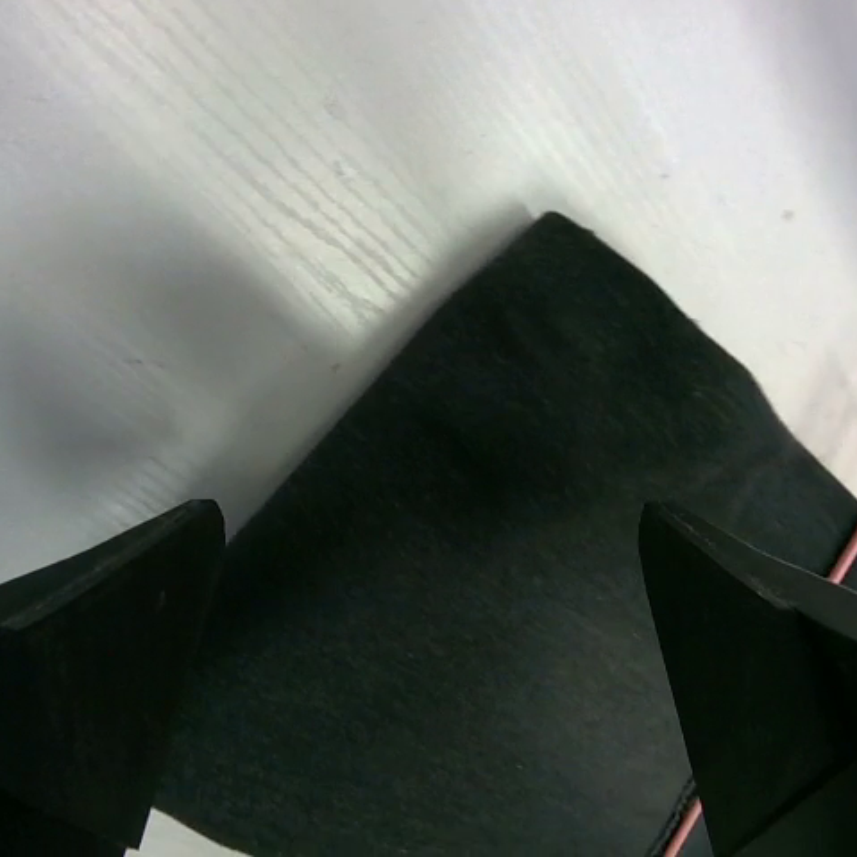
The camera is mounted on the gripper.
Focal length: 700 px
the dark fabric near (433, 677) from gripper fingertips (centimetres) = 7.3
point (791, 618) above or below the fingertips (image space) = below
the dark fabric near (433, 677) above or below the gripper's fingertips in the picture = below
